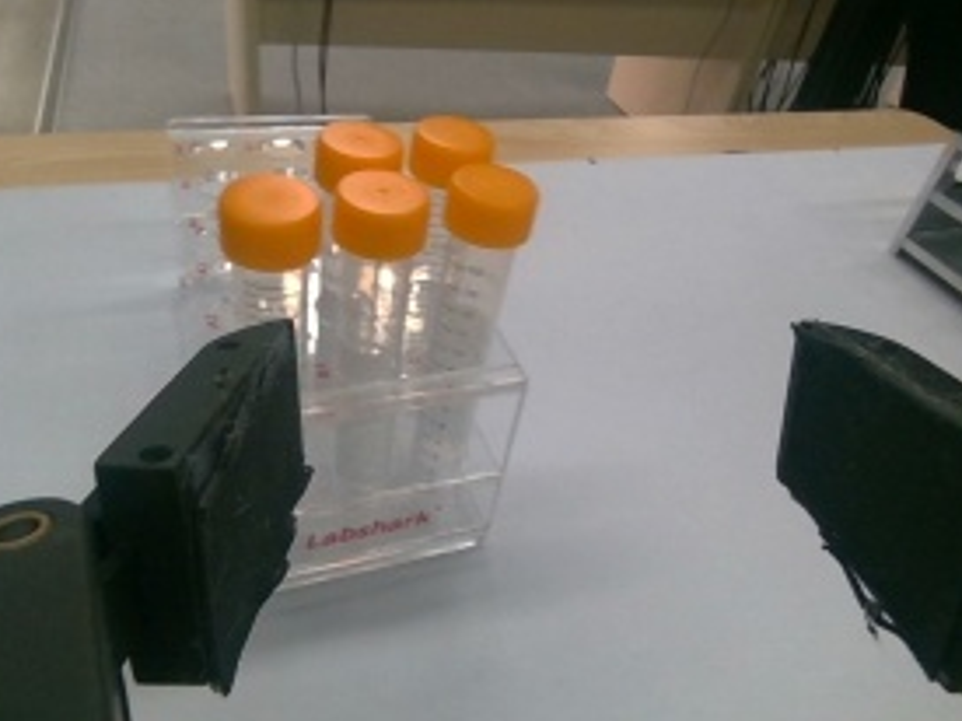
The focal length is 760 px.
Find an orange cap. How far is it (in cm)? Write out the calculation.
Location: (267, 201)
Edges: (222, 222), (320, 222)
Size in the image = 320 - 222 = 98 px
Actual size ≈ 1.9 cm
Depth = focal length · actual size / size in the image = 760 · 1.9 / 98 = 14.7 cm
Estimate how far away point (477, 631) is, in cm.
21.9
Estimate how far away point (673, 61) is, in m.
1.928
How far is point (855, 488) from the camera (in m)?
0.089
